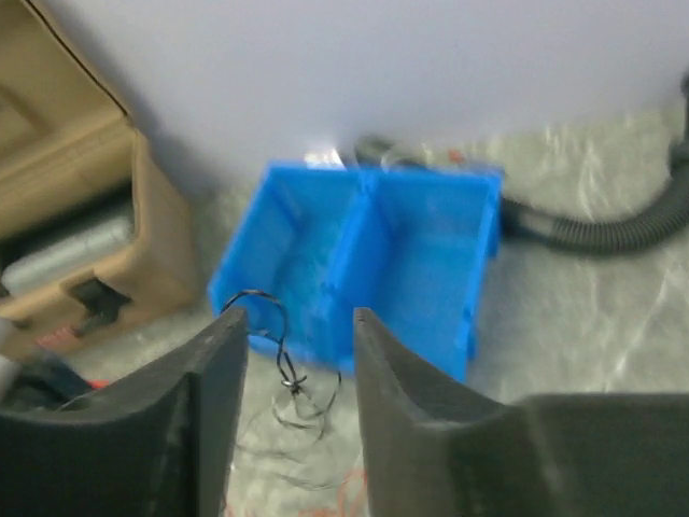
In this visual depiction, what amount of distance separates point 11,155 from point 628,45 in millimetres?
857

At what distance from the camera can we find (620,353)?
499 mm

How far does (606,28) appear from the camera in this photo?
552 millimetres

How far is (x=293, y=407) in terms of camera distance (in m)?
0.570

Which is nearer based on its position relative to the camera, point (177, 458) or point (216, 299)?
point (177, 458)

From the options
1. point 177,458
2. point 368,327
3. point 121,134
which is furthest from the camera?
point 121,134

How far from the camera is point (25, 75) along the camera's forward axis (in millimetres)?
598

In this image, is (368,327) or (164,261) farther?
(164,261)

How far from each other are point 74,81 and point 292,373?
500mm

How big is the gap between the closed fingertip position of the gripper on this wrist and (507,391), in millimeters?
427

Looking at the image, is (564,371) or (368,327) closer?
(368,327)

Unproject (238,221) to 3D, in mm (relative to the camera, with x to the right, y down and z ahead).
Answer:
(-174, -61, 755)

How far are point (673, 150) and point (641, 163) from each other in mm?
47

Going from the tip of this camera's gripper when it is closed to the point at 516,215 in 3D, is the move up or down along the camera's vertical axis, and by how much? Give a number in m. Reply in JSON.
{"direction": "up", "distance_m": 0.069}

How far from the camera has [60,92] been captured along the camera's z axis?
630 mm

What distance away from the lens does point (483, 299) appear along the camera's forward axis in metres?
0.569

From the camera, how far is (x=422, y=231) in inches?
25.13

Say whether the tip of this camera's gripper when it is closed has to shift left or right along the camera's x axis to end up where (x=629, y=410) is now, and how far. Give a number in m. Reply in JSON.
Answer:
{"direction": "right", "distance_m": 0.035}

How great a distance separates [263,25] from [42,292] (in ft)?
1.394

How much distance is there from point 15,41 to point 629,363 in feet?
2.644

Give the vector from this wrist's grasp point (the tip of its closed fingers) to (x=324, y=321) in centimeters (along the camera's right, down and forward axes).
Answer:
(-0.7, 4.8, 34.5)

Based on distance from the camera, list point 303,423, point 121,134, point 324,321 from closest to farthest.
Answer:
point 324,321 → point 303,423 → point 121,134

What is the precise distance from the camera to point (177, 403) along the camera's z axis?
0.075 metres

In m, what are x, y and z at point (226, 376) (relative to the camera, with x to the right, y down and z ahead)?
(-0.028, 0.028, 0.110)

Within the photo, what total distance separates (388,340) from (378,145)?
1.980ft

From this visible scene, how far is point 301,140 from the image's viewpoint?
721 millimetres

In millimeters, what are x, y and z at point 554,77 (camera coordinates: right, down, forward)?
(268, -232, 611)
